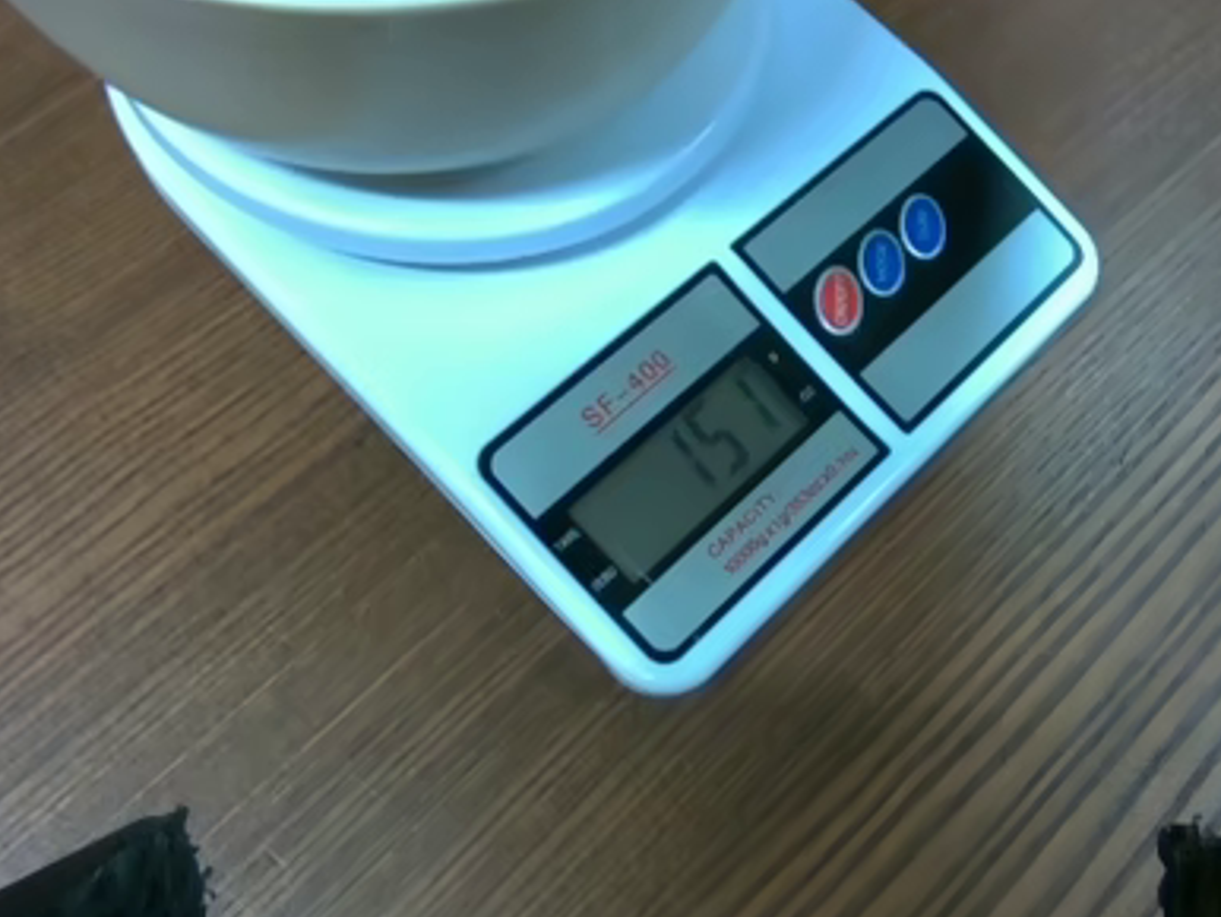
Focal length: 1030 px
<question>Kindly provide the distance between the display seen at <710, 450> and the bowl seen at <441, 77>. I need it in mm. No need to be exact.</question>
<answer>89 millimeters.</answer>
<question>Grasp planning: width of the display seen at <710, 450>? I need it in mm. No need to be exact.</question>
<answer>20 millimeters.</answer>
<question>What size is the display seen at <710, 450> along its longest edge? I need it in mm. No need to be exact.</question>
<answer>50 millimeters.</answer>
